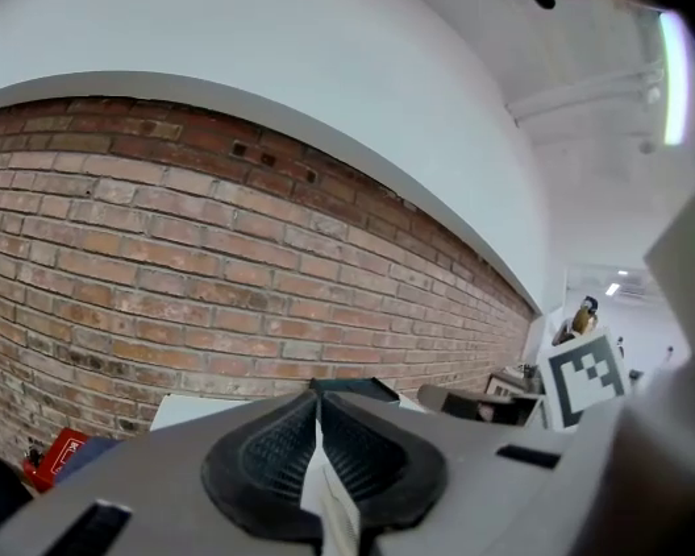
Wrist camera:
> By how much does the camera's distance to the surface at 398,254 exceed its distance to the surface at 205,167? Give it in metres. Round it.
~0.32 m
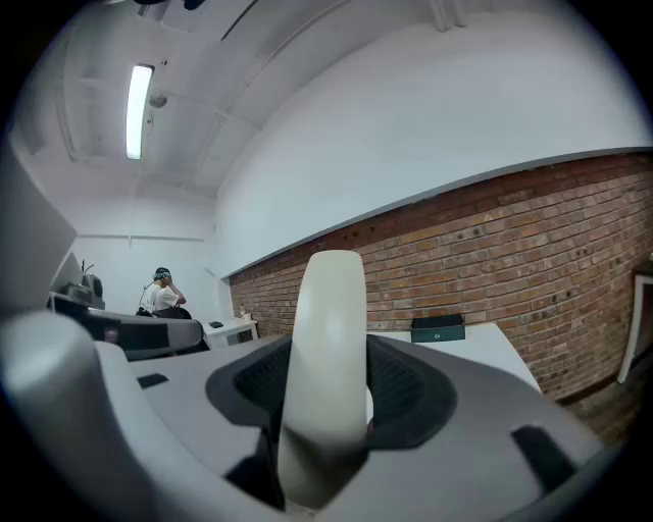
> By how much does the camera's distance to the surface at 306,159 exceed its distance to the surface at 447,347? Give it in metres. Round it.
~0.54 m
